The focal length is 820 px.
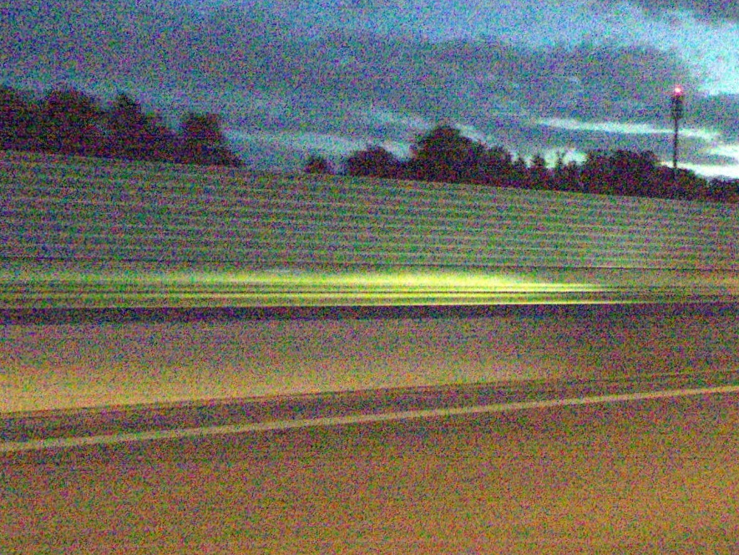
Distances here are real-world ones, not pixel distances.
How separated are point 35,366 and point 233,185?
20.6 metres

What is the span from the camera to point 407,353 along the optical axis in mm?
9626

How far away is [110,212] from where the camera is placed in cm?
2694

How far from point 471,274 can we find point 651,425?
2408 cm

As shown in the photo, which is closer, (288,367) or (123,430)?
(123,430)

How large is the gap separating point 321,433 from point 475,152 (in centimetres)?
5897

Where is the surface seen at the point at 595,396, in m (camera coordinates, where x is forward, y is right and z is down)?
(9.41, 2.66, 1.34)

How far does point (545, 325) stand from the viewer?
34.1 ft

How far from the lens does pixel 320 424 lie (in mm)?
7896

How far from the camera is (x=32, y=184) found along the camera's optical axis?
26139mm

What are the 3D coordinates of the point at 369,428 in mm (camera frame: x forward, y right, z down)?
(7623, 18, 1332)

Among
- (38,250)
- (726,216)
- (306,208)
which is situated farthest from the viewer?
(726,216)

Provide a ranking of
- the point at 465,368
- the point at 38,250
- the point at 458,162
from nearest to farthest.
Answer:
the point at 465,368
the point at 38,250
the point at 458,162

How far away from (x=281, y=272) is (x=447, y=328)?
19541mm

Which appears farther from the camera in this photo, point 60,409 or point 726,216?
point 726,216

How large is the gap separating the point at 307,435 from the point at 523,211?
87.5ft

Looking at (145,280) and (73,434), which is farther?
(145,280)

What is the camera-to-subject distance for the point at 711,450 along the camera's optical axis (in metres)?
6.62

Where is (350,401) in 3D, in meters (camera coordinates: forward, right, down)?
(9.11, -0.18, 1.30)

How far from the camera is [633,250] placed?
35.0m

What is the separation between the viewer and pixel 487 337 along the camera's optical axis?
10045 mm

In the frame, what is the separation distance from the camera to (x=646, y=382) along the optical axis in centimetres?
1060

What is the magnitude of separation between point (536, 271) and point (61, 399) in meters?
26.7
